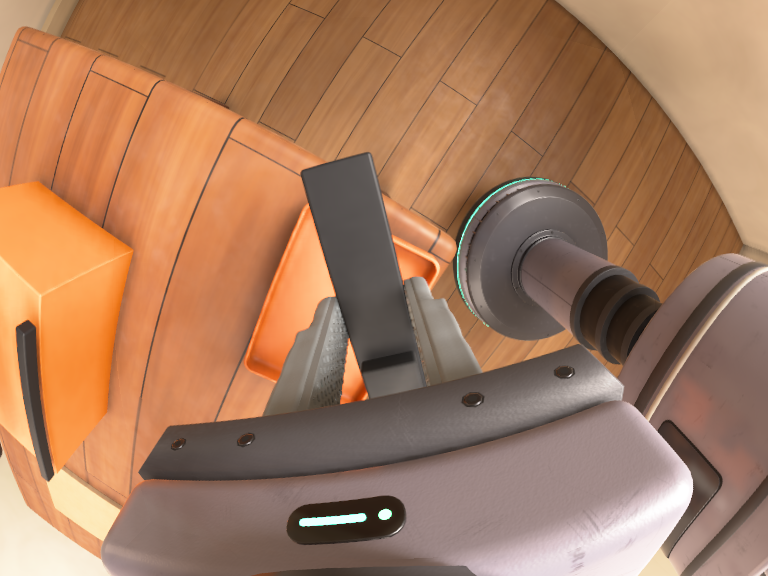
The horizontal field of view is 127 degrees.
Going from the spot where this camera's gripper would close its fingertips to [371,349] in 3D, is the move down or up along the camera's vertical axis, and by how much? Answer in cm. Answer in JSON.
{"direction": "down", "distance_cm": 2.3}

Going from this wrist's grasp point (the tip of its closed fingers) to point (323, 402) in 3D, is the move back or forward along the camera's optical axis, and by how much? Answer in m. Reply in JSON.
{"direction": "back", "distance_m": 0.075}

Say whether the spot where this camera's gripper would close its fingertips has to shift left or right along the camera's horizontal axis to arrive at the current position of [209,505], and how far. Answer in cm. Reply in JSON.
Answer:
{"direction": "left", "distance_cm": 2.8}

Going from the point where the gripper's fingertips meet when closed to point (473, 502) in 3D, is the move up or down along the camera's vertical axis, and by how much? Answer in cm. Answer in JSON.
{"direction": "down", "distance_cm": 2.1}

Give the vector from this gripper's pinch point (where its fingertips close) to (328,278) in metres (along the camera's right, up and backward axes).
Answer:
(-0.043, 0.019, -0.109)

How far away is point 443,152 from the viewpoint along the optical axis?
935mm

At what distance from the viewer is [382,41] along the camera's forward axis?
81.6 cm

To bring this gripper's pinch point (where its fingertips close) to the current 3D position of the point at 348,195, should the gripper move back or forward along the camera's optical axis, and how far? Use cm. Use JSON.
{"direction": "back", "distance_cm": 2.9}

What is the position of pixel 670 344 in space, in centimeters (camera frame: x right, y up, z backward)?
(27.1, -5.3, -24.5)

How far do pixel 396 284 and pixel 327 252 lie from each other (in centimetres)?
3.8

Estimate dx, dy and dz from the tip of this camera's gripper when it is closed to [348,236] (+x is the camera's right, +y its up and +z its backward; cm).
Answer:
(-1.2, 3.5, 2.2)

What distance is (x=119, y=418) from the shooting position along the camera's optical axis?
35.2 cm

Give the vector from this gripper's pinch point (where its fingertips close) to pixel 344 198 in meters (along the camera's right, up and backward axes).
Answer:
(-0.014, 0.052, 0.028)

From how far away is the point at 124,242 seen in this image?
27.6cm

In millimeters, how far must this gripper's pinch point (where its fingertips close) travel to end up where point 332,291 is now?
121

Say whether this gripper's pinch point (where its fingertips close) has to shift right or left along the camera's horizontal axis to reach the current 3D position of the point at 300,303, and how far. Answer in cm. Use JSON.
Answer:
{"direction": "left", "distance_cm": 7.0}

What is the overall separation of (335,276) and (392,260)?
2.9 cm

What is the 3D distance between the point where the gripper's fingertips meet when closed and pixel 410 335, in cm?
2.4

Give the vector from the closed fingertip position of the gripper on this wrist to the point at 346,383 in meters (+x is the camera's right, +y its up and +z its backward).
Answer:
(-0.033, -0.084, -0.147)

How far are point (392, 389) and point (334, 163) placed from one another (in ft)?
0.39
